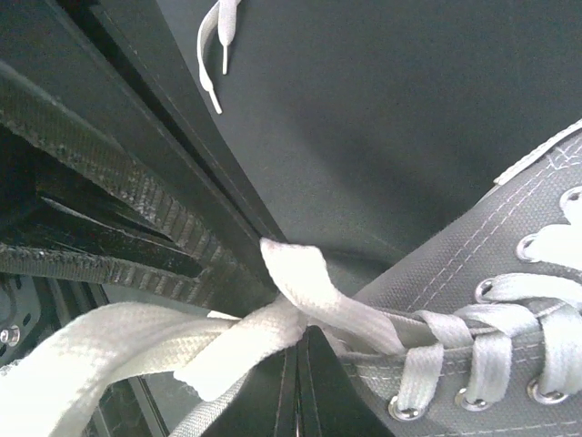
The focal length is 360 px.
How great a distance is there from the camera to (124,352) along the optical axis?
2.69 inches

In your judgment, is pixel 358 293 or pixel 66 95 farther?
pixel 358 293

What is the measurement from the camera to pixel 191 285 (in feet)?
0.251

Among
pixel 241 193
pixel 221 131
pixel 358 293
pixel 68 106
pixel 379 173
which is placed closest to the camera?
pixel 68 106

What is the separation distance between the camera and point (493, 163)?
0.142 metres

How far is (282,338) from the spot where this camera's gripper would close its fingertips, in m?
0.020

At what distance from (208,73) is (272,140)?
76 mm

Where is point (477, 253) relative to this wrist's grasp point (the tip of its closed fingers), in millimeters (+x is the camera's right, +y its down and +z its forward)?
(51, -24, 5)

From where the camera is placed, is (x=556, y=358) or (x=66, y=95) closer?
(x=66, y=95)

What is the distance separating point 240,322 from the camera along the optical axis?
8.0 centimetres

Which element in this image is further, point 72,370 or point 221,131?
point 221,131

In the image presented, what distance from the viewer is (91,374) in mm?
64

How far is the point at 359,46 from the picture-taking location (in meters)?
0.182

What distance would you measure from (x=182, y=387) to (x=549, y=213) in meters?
0.190

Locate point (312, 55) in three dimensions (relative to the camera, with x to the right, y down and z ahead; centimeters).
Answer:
(1.4, -9.1, 19.5)

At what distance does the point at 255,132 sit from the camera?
0.204m

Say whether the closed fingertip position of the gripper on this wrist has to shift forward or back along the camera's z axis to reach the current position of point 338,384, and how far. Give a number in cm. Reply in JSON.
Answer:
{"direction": "back", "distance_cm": 3.3}

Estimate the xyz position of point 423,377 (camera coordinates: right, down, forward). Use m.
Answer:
(0.031, 0.036, 0.081)

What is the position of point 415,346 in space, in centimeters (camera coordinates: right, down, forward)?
(3.1, 3.0, 8.5)

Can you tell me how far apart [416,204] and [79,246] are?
12.8 centimetres

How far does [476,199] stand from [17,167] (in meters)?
0.150

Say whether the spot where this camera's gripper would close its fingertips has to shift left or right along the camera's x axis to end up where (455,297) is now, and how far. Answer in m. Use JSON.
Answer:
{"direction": "right", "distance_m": 0.044}

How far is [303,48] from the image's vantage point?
0.199 metres

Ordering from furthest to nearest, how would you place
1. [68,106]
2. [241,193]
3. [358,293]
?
[358,293]
[241,193]
[68,106]

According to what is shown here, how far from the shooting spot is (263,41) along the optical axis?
0.704 feet

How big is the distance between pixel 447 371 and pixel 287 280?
1.75 inches
